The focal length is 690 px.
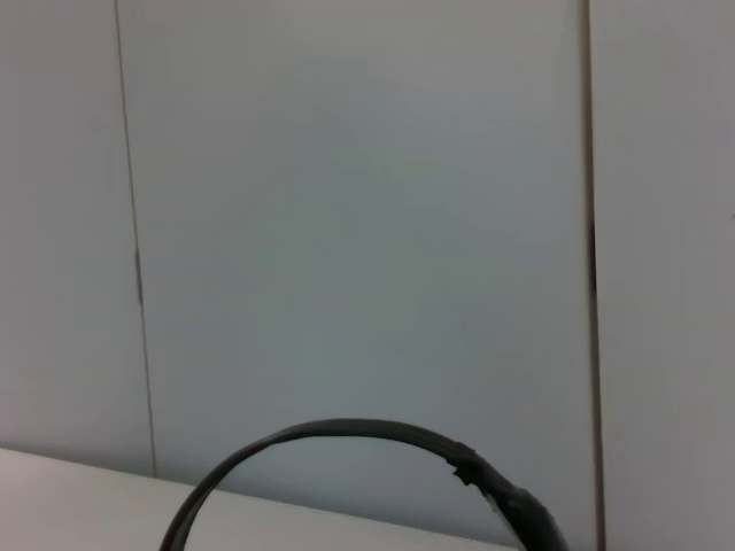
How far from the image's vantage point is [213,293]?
56.4cm

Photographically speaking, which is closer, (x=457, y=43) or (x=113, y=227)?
(x=457, y=43)

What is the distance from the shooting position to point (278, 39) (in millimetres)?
501

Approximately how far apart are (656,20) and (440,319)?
21.9 cm

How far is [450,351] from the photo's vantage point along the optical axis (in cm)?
47.0

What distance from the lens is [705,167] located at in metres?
0.381

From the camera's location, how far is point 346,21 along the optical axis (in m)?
0.474

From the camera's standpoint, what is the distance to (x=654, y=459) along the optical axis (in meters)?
0.417

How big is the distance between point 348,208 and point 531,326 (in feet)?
0.497

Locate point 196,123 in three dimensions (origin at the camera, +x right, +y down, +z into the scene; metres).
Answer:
(-0.139, -0.120, 0.547)

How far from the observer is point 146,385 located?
61.2cm

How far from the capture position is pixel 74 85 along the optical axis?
0.601 metres

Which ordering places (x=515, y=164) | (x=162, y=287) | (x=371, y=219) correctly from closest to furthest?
(x=515, y=164)
(x=371, y=219)
(x=162, y=287)

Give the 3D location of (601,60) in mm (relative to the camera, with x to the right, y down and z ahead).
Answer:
(129, -124, 399)

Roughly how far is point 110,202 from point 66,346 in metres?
0.150

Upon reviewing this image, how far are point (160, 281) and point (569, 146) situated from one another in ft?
1.157

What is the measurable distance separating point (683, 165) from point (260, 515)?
0.372m

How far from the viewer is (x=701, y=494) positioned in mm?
407

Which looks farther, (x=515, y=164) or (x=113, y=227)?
(x=113, y=227)

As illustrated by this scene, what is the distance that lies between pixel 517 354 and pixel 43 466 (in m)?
0.466

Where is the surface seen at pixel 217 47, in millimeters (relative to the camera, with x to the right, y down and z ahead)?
(-119, -173, 528)

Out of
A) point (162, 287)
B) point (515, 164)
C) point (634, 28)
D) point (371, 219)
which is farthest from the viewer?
point (162, 287)

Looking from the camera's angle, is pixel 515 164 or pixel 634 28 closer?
pixel 634 28
